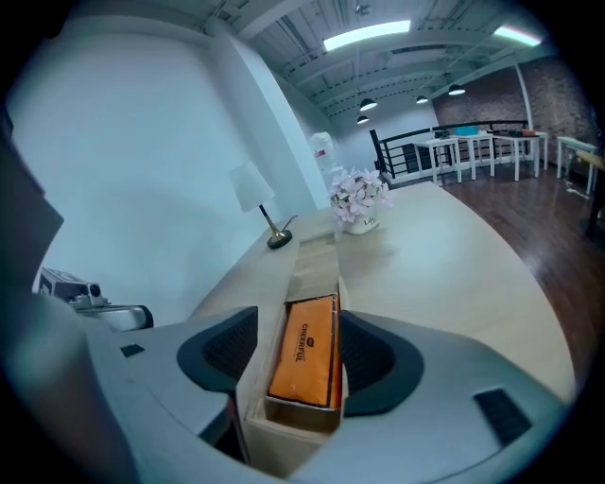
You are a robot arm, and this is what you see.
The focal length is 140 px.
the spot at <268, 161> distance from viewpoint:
1064 mm
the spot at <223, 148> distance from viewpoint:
731 mm
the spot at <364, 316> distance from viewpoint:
73 mm
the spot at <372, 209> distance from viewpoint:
434 mm
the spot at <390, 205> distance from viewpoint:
351 mm
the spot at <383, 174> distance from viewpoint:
3222 mm
